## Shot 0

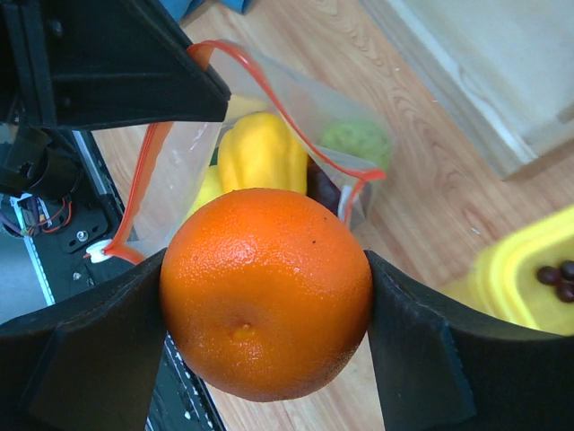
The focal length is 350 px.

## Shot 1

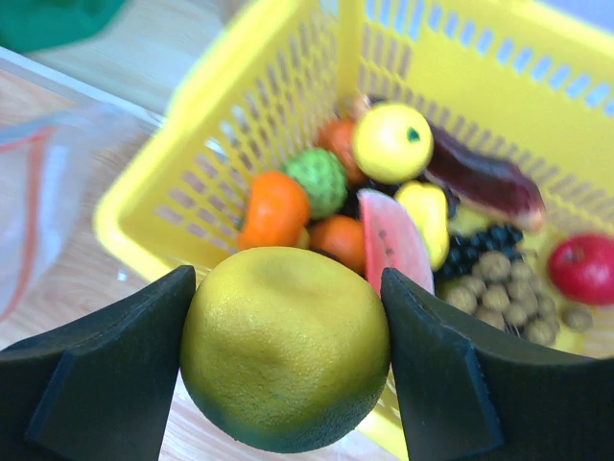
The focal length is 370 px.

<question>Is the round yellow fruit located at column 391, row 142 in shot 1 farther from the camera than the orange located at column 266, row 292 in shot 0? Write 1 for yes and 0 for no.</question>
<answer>1</answer>
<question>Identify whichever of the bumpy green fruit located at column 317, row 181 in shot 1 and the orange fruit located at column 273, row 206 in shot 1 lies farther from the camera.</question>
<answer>The bumpy green fruit.</answer>
